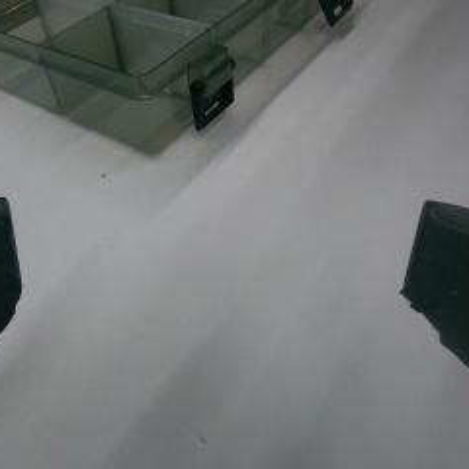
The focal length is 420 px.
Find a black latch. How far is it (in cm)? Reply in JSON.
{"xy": [210, 92], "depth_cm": 18.9}
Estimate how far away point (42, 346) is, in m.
0.141
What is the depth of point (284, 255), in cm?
15.7
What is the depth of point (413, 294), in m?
0.078
